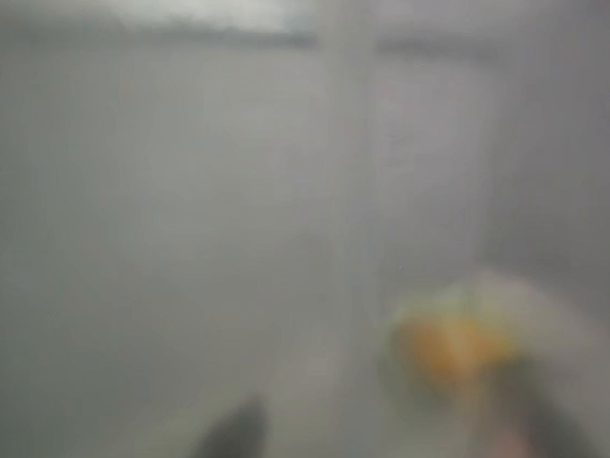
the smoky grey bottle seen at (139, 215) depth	0.505 m
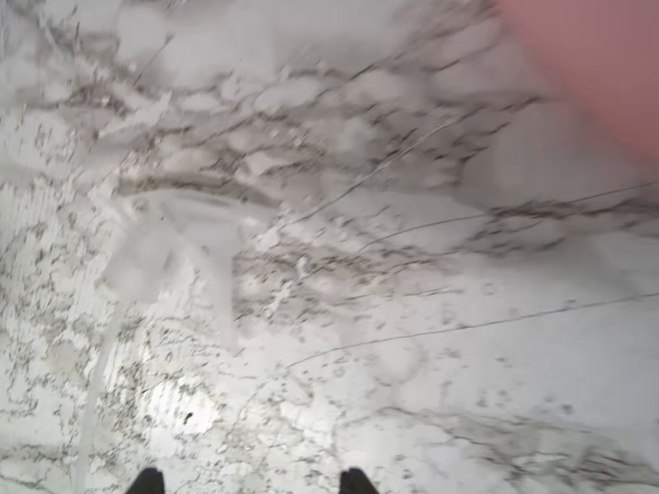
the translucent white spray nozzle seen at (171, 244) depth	0.221 m
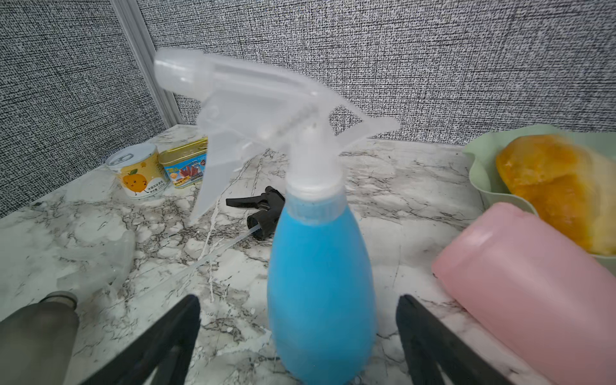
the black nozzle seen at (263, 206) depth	0.307 m
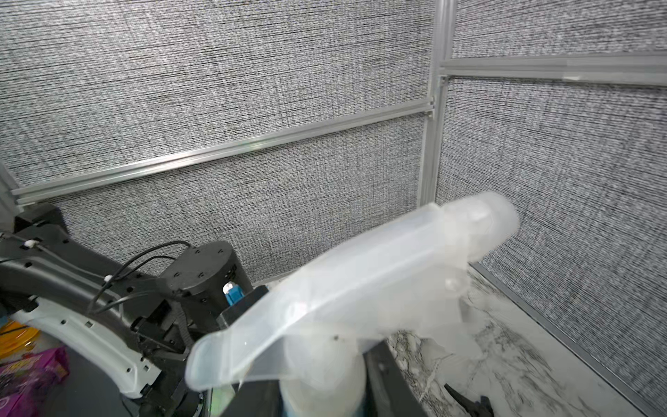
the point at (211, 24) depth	0.477 m
